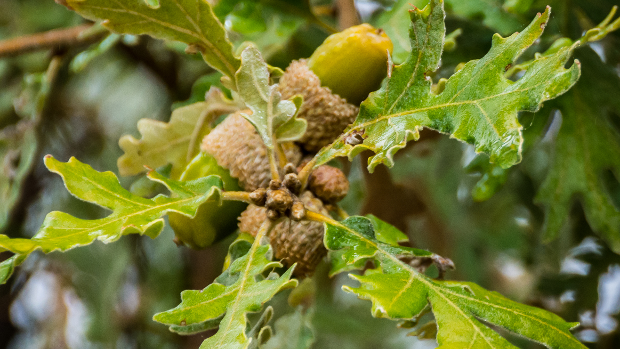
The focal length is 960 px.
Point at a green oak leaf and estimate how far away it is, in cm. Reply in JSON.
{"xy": [78, 227], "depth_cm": 17.4}
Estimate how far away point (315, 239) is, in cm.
19.3
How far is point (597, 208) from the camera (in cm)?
23.8
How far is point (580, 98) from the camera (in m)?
0.243
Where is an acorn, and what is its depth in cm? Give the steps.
Pixel: (336, 81)
Edge pixels: (299, 141), (374, 28)
Span in the image = √((374 − 299)² + (141 − 28)²) = 136 px
Real span ≈ 2.8 cm
Distance from the camera = focal length × real span ÷ span in the image = 960 × 2.8 ÷ 136 = 19.8 cm
